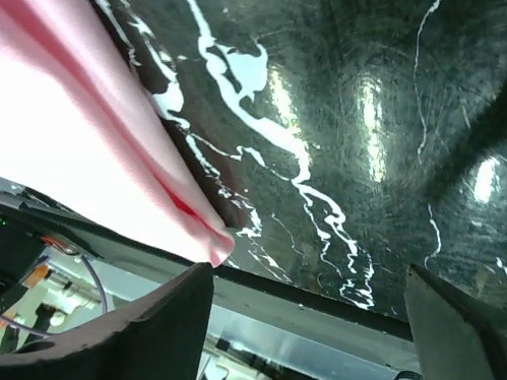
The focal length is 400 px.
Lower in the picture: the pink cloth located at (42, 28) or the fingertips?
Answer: In the picture, the fingertips appear lower than the pink cloth located at (42, 28).
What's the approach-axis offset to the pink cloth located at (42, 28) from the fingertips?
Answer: 3.9 cm ahead.
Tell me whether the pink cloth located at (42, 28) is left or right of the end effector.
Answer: Going by the photo, left.
